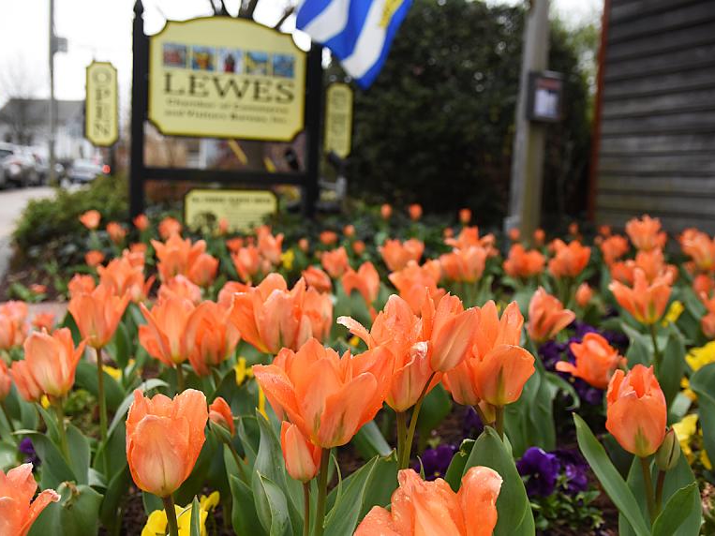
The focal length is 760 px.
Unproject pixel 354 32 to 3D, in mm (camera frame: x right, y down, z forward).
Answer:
(-20, -1709, 5535)

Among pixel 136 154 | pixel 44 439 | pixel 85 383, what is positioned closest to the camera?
pixel 44 439

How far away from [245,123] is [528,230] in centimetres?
273

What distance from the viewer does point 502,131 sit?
34.5 ft

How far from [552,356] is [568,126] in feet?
28.6

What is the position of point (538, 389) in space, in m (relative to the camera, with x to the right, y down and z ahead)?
(0.39, 0.26, 1.66)

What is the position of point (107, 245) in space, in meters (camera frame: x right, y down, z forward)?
(-2.04, -0.19, 6.21)

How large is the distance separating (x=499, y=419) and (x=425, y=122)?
31.9 ft

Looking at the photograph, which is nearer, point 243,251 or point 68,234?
point 243,251

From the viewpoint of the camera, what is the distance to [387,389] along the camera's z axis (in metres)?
0.80

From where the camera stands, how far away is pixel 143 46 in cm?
669

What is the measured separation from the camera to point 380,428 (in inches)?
84.7

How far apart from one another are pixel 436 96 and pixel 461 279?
8.60 metres

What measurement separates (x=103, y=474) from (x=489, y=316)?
0.89 meters

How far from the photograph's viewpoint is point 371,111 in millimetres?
10838

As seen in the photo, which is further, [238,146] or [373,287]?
[238,146]

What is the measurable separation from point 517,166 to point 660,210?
234 centimetres

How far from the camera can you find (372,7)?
209 inches

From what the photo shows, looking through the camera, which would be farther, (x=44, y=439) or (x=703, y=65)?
(x=703, y=65)

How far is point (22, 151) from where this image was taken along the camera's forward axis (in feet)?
104

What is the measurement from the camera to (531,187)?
253 inches

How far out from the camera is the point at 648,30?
7.85 metres

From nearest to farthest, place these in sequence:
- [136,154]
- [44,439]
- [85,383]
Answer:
[44,439], [85,383], [136,154]
